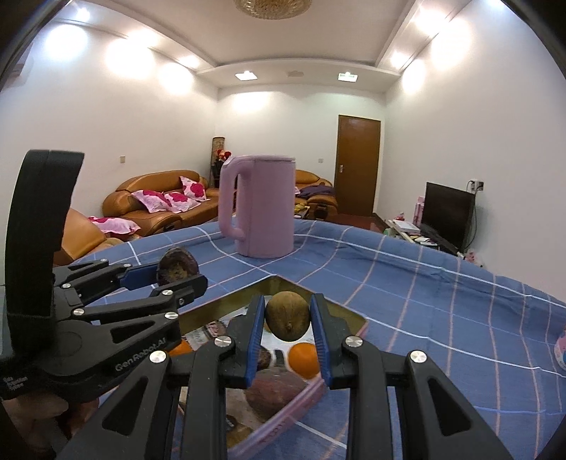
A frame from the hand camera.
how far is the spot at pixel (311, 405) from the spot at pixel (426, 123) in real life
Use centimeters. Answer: Roughly 291.0 cm.
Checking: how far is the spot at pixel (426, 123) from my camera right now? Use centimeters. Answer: Somewhere near 191.4 cm.
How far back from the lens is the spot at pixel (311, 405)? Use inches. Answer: 6.0 in from the camera.
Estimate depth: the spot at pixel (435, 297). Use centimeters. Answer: The spot at pixel (435, 297) sits about 31.4 cm away.
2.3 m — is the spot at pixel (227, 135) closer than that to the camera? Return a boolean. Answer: false
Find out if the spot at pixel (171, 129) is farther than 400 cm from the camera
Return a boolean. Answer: false
